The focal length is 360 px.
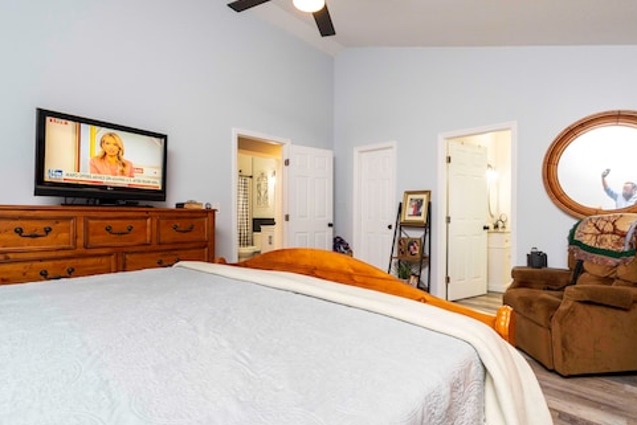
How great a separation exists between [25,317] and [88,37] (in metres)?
2.80

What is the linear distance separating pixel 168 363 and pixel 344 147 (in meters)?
4.75

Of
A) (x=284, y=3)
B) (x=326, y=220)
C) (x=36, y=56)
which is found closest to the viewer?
(x=36, y=56)

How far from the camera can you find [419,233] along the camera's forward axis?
181 inches

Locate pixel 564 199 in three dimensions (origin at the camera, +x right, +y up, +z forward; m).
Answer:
(2.37, 0.13, 3.35)

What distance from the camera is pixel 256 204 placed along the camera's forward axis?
743cm

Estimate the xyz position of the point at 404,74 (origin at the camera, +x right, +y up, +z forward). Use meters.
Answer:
(1.14, 1.80, 4.65)

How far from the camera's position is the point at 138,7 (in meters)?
3.36

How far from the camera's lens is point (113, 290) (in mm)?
1497

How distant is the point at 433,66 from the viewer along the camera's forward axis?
172 inches

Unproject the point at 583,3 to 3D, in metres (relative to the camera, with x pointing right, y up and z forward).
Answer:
(2.02, 1.59, 2.63)

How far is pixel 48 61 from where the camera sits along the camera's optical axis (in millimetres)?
2869

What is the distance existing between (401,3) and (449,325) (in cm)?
334

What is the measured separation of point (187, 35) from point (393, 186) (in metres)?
2.95

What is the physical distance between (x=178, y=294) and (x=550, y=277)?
10.1 ft

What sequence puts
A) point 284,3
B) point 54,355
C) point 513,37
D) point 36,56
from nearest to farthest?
point 54,355, point 36,56, point 513,37, point 284,3

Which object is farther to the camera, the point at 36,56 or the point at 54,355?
the point at 36,56

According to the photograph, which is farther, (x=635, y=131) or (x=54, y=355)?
(x=635, y=131)

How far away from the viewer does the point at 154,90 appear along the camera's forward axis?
3.48m

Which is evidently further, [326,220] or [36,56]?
[326,220]

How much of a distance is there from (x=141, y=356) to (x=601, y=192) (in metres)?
3.87

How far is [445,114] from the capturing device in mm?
4290

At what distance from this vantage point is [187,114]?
3720mm
